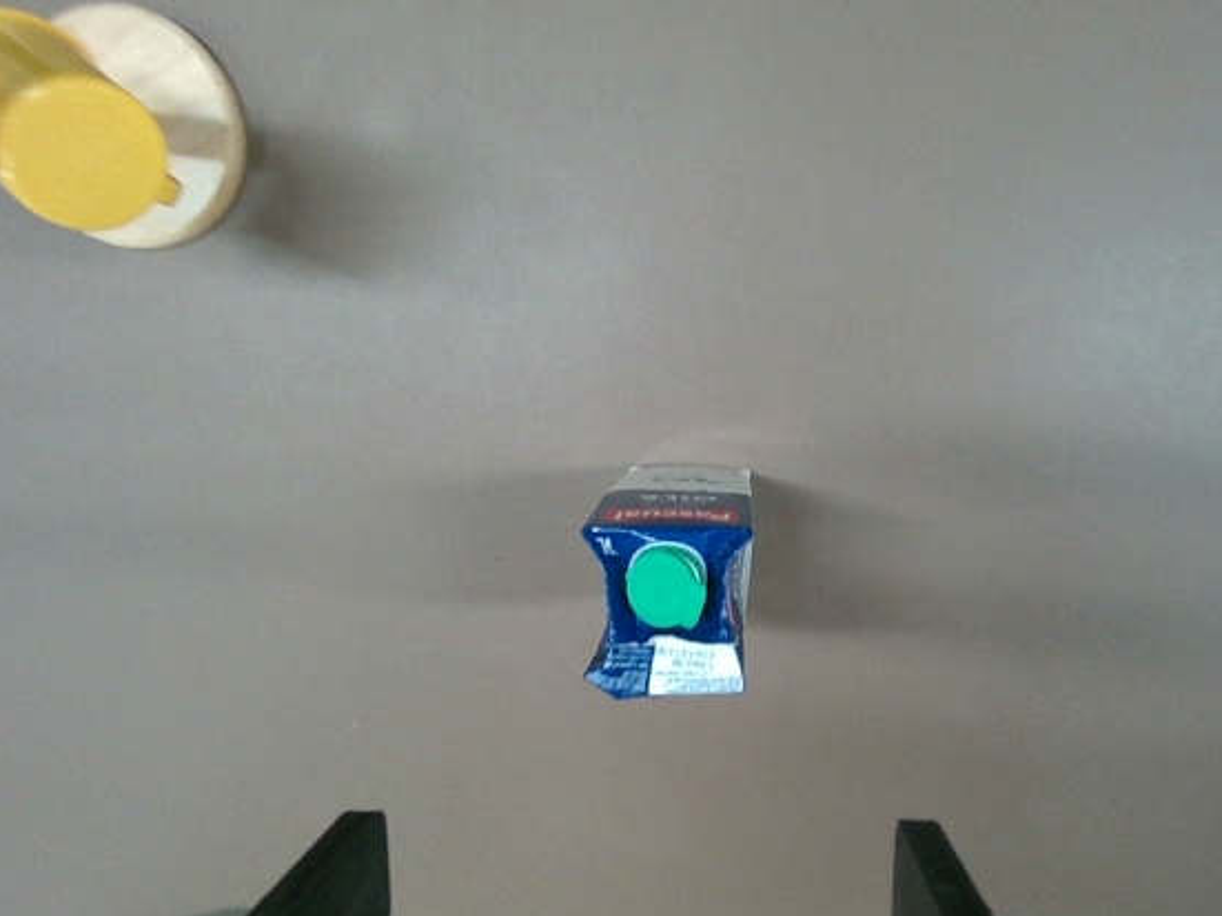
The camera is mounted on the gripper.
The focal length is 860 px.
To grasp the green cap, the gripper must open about 32 mm.
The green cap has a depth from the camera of 344 mm.
